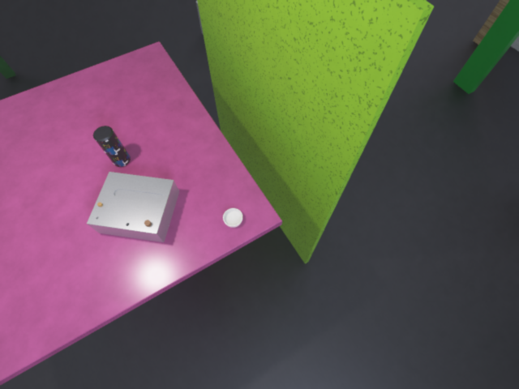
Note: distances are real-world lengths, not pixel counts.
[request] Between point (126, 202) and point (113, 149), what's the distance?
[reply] 16.5 cm
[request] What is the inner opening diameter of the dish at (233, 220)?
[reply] 4.9 cm
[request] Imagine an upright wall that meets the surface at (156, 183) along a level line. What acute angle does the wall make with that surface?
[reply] 90°
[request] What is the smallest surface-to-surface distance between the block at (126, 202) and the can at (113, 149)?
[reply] 5.5 cm
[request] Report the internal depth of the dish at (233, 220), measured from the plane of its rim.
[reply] 1.1 cm
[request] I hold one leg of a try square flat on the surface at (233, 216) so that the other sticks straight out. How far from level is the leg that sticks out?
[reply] 90°
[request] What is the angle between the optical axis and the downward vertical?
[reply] 27°
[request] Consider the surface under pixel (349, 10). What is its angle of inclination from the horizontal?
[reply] 90°
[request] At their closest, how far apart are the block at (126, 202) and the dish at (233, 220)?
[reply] 14.4 cm
